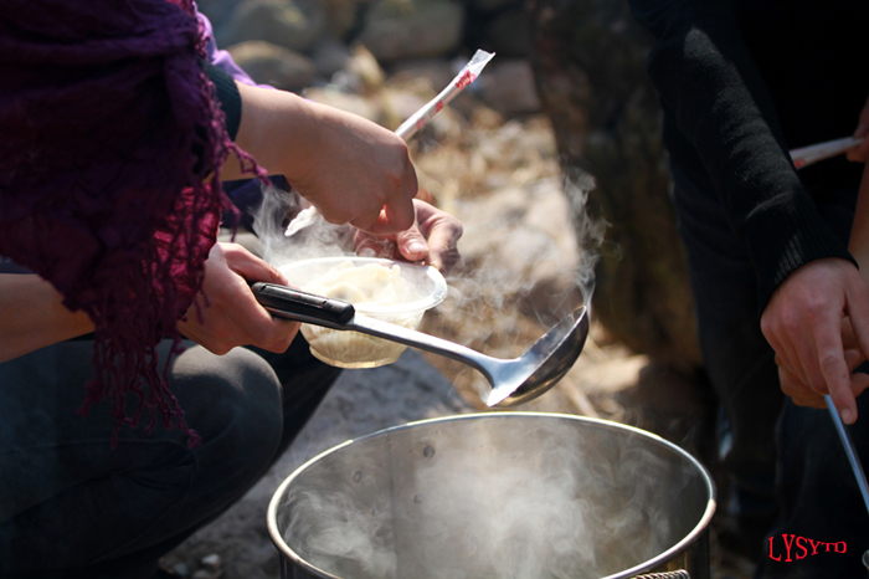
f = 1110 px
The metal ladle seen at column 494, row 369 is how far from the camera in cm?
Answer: About 92.9 centimeters.
